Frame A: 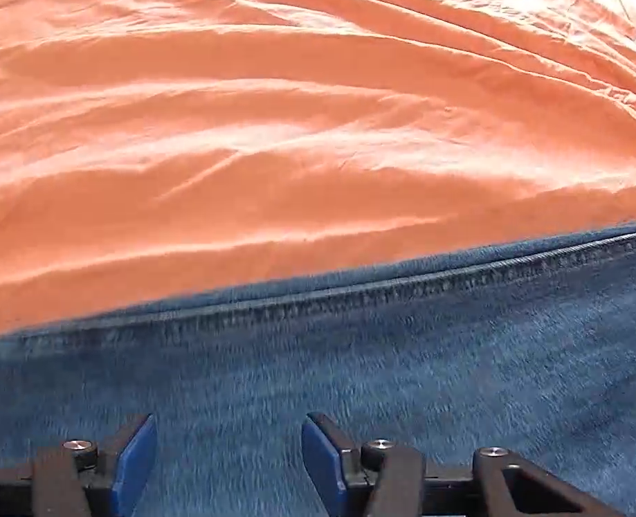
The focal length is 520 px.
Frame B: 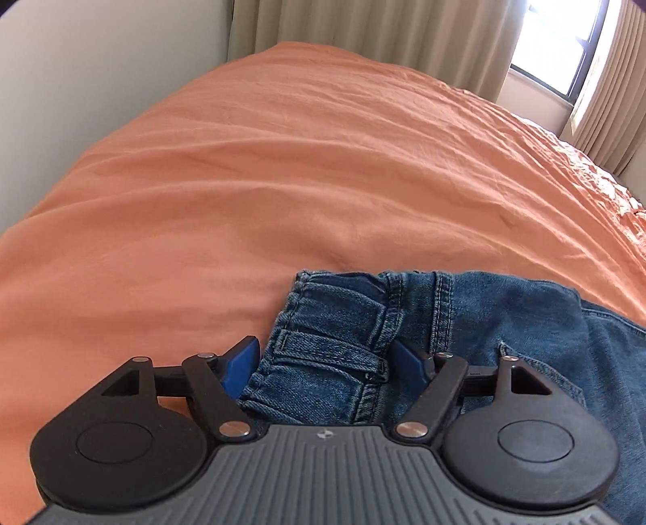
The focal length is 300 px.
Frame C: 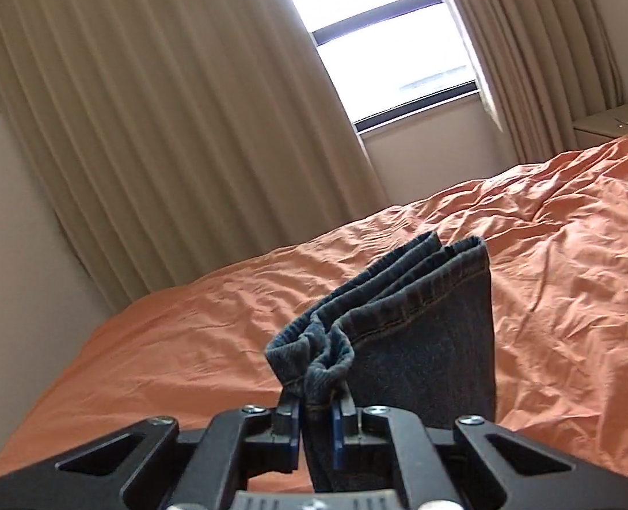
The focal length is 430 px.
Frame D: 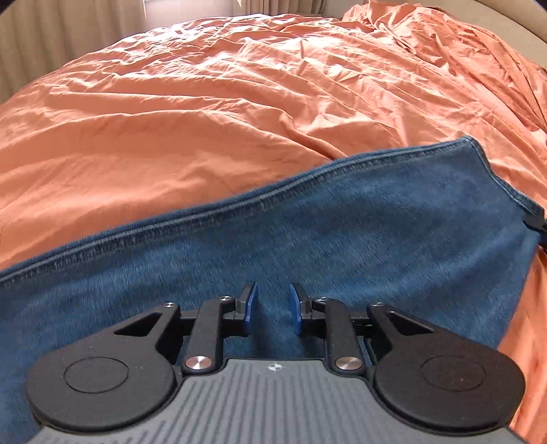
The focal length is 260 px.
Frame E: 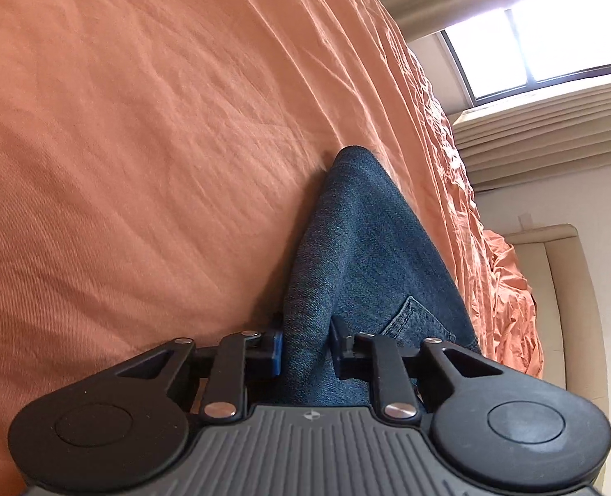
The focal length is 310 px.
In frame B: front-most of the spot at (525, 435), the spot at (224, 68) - the spot at (525, 435)
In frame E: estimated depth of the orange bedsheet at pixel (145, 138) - 10.4 cm
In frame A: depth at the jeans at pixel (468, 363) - 22.1 cm
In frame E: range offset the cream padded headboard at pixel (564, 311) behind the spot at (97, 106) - 105.5 cm
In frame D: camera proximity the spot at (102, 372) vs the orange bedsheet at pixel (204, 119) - the spot at (102, 372)
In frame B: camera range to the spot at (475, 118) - 52.4 cm
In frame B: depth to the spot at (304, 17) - 107.9 cm
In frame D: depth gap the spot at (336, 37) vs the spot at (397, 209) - 37.0 cm
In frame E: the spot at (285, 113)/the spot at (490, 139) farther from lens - the spot at (490, 139)
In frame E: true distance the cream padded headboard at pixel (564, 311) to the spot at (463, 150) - 114.0 cm
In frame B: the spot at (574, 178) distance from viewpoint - 51.6 cm
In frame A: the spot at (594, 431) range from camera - 20.3 cm
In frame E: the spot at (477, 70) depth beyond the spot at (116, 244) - 131.1 cm
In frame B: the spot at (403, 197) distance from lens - 27.6 cm
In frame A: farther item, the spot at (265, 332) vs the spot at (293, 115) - the spot at (293, 115)
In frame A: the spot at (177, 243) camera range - 26.4 cm
